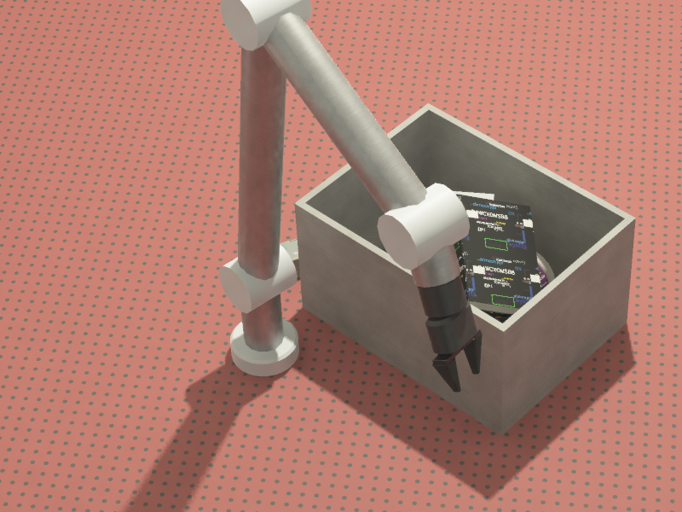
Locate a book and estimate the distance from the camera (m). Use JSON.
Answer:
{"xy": [498, 256], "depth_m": 2.968}

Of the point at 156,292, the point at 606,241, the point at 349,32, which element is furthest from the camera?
the point at 349,32

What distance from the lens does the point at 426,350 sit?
296.0cm

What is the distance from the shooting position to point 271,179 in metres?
2.764

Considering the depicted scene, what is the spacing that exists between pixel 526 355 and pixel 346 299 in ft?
1.018

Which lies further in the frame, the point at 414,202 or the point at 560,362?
the point at 560,362

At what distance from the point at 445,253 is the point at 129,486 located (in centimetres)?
66.9

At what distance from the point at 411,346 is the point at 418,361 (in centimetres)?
2.6

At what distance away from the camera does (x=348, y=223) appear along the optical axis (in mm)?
3113

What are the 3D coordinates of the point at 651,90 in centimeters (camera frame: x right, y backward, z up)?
(53.5, -348.8, 28.5)

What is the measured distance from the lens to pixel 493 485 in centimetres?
288.1

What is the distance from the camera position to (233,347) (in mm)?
3048

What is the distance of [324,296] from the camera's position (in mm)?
3083

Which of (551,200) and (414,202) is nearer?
(414,202)

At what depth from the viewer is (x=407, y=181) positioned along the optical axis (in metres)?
2.512

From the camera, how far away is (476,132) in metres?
3.092

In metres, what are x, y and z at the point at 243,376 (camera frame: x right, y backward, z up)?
(-0.147, -3.049, -0.182)

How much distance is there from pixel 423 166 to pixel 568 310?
411 mm
